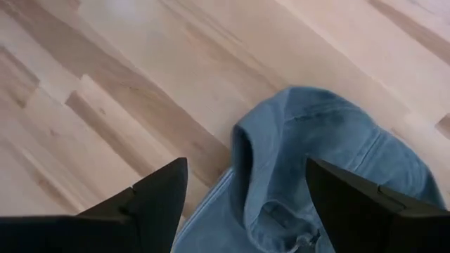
<question>After going 160 millimeters forward, am I still short of the point near (330, 137)? (Y/N)</question>
<answer>N</answer>
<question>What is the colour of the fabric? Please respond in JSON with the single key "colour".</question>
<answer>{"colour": "blue-grey"}</answer>
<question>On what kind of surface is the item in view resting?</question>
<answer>It is resting on a light brown wooden surface made of joined strips.</answer>
<question>From the jaws, how far left or right is the point near (330, 137)? No need to be exact. Use a full sentence.</question>
<answer>The left/right displacement of the point near (330, 137) relative to the tool tip is 73 millimeters to the right.</answer>
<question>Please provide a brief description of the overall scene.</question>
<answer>A crumpled, folded piece of blue-grey fabric lies on a light wooden surface. Two dark gripper fingers extend into view from the bottom edge, in front of the fabric.</answer>
